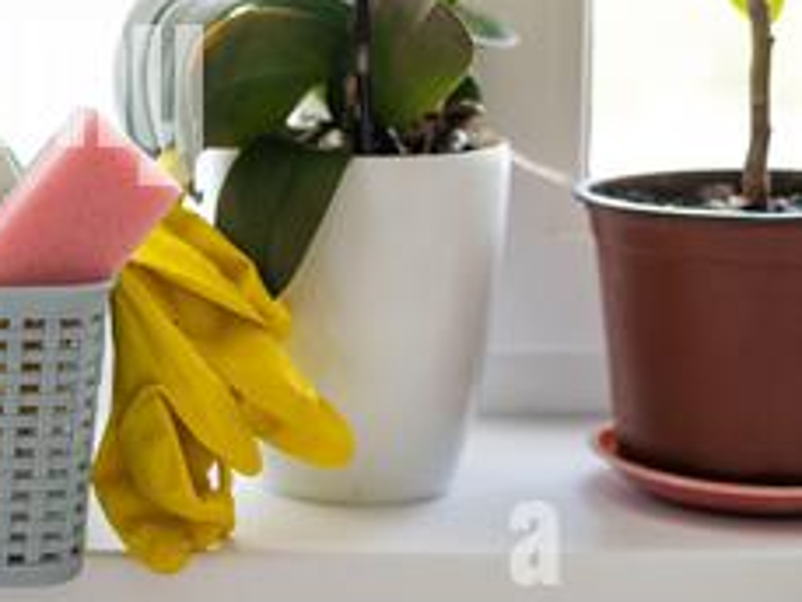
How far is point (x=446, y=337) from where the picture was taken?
around 1.78 meters
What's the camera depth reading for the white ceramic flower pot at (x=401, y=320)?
around 1.78 meters
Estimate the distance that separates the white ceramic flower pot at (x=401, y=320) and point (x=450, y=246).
around 0.05 meters
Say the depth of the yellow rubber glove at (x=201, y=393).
around 1.71 meters
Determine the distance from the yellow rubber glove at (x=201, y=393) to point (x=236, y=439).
around 0.03 meters
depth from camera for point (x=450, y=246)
around 1.78 meters
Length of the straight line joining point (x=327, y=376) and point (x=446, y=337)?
around 0.07 meters
